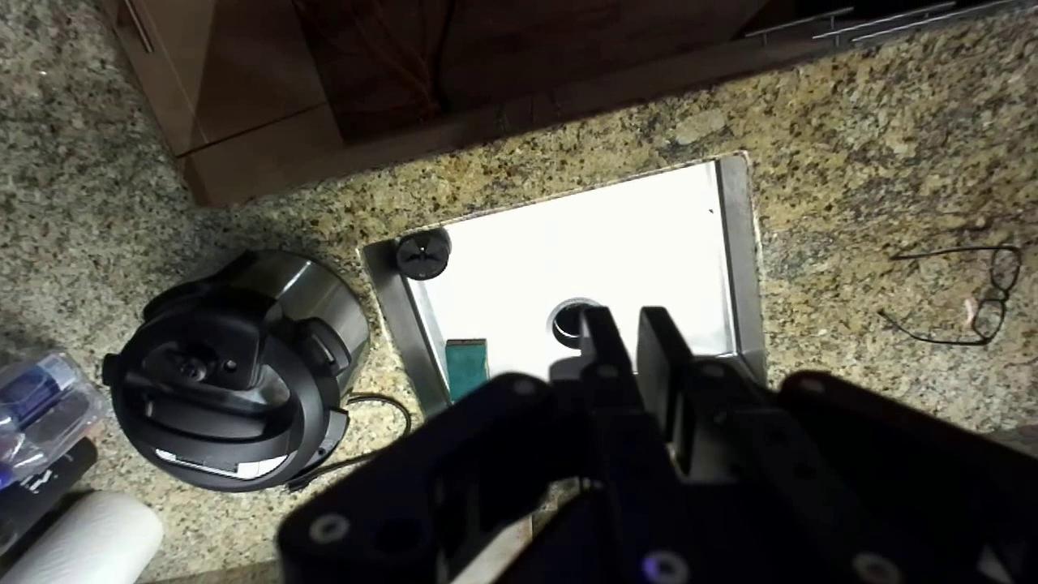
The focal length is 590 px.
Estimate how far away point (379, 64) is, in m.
1.443
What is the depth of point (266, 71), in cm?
115.2
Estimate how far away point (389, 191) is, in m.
0.761
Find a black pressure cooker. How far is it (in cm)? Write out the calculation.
Location: (229, 375)
Opposite edges: (198, 279), (294, 477)
Apparent span = sqrt((294 - 198)^2 + (477 - 279)^2) = 220 px
Physical span: about 24.1 cm
Depth = focal length * physical span / apparent span = 590 * 24.1 / 220 = 64.6 cm
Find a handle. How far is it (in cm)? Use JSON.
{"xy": [146, 41], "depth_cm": 78.5}
